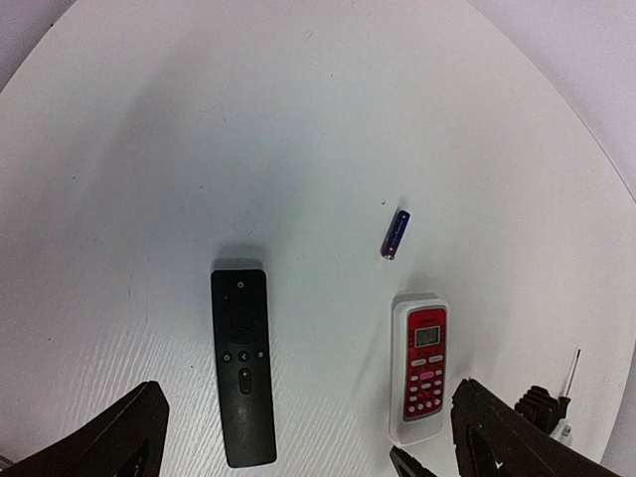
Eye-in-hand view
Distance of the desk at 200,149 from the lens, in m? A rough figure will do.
Around 0.24 m.
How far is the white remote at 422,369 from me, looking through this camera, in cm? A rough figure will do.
Roughly 26 cm from the viewpoint.
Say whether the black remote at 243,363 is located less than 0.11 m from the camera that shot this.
No
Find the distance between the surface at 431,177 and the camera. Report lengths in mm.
Approximately 307 mm.
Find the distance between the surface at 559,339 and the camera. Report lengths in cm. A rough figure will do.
Roughly 37 cm.
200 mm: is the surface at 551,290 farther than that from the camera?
Yes
